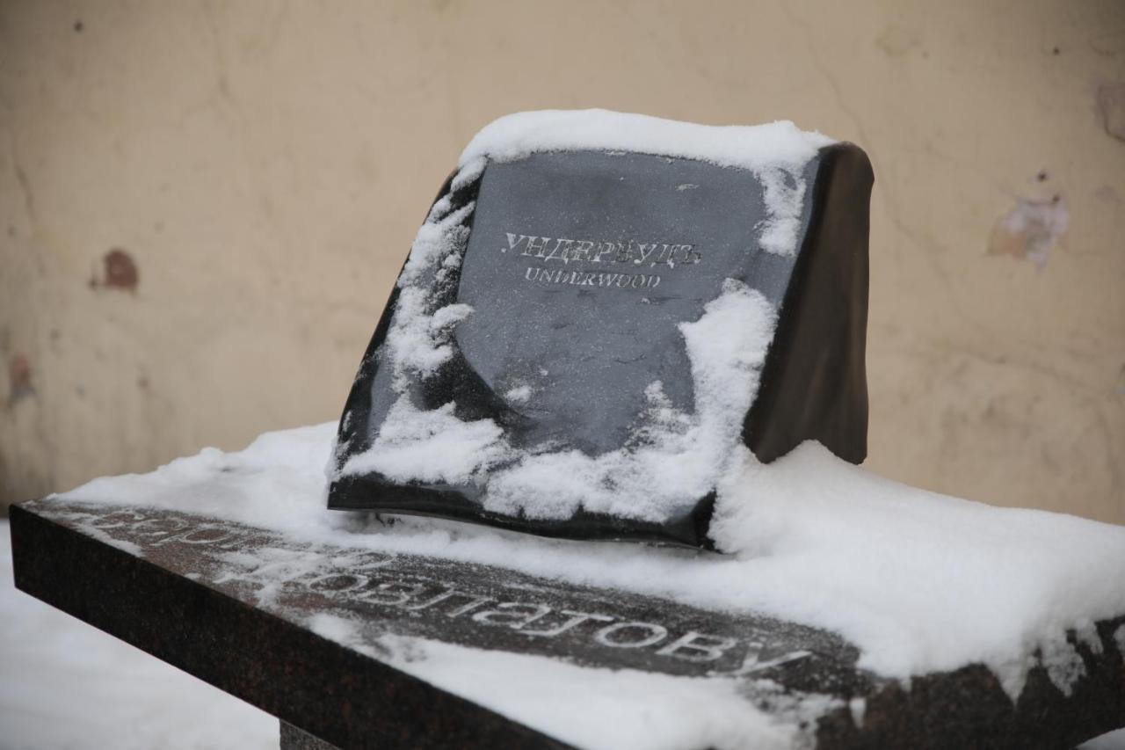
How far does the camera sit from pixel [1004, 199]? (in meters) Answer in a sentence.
The estimated depth of pixel [1004, 199] from the camera is 2.03 m.
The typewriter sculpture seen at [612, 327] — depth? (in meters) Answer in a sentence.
The typewriter sculpture seen at [612, 327] lies at roughly 1.42 m from the camera.
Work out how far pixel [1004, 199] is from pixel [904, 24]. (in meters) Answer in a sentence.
The actual distance between pixel [1004, 199] and pixel [904, 24] is close to 0.21 m.
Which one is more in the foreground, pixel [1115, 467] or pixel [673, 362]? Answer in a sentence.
Of pixel [1115, 467] and pixel [673, 362], the one in front from the camera's view is pixel [673, 362].
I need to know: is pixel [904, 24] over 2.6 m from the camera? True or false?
false
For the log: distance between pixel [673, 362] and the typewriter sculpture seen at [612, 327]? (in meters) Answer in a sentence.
The segment joining pixel [673, 362] and the typewriter sculpture seen at [612, 327] has a length of 0.06 m.
